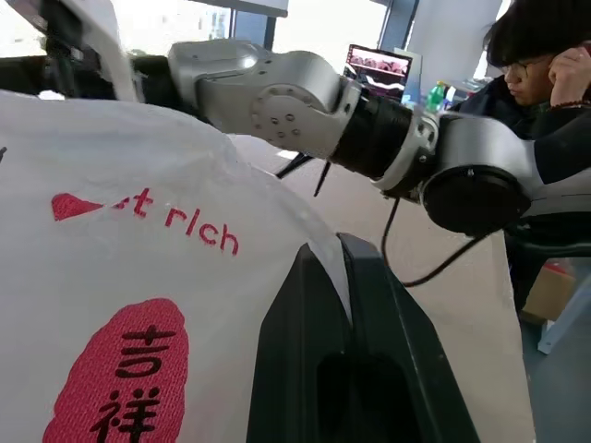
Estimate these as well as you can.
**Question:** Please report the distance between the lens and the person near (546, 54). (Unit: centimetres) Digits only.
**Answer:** 87

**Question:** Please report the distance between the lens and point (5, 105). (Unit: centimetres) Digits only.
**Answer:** 15

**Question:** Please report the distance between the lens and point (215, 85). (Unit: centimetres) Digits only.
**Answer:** 24

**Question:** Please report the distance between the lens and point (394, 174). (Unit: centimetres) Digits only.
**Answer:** 25

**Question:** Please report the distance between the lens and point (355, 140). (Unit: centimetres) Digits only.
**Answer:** 25

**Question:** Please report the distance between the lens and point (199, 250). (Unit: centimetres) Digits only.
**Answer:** 11

